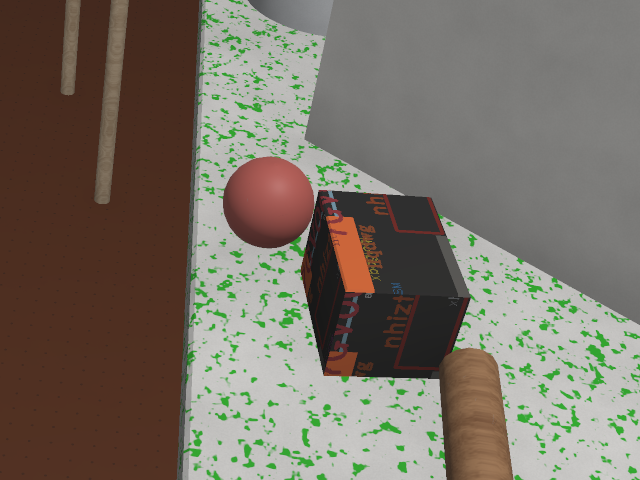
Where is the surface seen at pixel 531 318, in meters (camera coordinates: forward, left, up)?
(0.527, -0.099, -0.037)

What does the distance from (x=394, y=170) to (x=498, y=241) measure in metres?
0.067

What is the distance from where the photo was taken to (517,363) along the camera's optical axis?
0.499 metres

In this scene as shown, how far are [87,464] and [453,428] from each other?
3.925ft

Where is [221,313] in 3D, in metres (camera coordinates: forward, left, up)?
(0.488, 0.043, -0.032)

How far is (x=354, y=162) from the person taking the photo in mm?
603

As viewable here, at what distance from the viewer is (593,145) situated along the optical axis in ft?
1.691

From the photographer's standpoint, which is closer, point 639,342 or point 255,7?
point 639,342

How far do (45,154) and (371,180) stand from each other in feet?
5.310

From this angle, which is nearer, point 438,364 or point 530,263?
point 438,364

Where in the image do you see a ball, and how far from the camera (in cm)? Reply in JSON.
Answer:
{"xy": [268, 202], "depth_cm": 50.3}

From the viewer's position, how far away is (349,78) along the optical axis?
22.93 inches

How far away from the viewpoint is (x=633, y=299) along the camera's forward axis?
1.757ft

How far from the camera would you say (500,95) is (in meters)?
0.534

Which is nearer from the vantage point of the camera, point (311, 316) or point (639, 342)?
point (311, 316)

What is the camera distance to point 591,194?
0.526 m

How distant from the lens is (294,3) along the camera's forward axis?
71.4 cm

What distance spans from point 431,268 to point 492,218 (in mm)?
112
